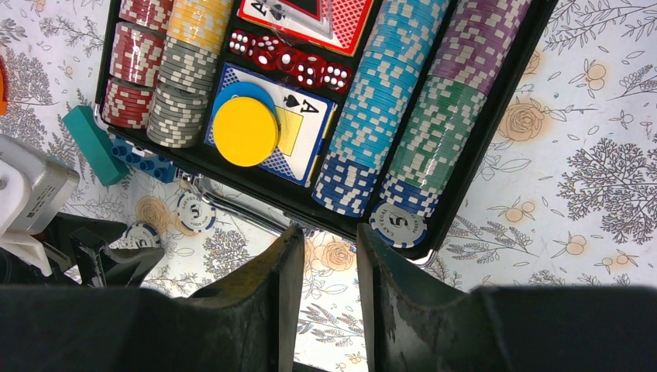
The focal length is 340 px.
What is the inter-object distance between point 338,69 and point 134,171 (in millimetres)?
225

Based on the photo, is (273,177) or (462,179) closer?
(462,179)

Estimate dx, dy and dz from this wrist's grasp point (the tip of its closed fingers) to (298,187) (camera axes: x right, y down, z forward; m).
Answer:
(-0.024, -0.020, 0.103)

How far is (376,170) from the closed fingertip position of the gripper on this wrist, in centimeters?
8.9

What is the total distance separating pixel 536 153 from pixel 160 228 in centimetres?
33.0

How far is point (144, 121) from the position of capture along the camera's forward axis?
0.268m

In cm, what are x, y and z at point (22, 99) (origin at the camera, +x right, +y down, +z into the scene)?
(-31.5, -9.2, 33.9)

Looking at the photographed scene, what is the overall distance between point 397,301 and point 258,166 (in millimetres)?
209

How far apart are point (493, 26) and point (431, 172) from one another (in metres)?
0.088

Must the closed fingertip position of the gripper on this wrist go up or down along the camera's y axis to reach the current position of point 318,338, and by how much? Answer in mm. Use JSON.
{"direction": "down", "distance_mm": 117}

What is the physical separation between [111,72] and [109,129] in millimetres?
49

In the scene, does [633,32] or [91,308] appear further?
[633,32]

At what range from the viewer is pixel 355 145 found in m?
0.216

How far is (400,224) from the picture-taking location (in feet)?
0.766

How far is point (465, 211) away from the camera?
25.3 cm

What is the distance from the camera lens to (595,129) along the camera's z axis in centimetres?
22.3

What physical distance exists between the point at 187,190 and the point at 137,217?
6.8 centimetres

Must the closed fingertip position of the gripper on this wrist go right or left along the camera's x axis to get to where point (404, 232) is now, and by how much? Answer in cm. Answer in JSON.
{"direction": "right", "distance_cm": 5.1}

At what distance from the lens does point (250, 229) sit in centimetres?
30.1

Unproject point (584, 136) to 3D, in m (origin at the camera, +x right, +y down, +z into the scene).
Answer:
(0.172, -0.036, 0.225)

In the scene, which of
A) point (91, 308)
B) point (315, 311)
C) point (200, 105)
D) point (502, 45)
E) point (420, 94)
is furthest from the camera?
point (315, 311)

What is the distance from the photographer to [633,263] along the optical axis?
231mm

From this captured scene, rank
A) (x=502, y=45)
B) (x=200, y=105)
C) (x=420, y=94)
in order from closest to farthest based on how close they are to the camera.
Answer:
(x=502, y=45) → (x=420, y=94) → (x=200, y=105)

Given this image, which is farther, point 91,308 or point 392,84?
point 392,84

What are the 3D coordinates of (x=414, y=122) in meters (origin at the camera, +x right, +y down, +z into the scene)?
(0.052, -0.042, 0.211)

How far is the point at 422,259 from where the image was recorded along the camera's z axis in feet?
0.766

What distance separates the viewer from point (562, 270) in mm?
243
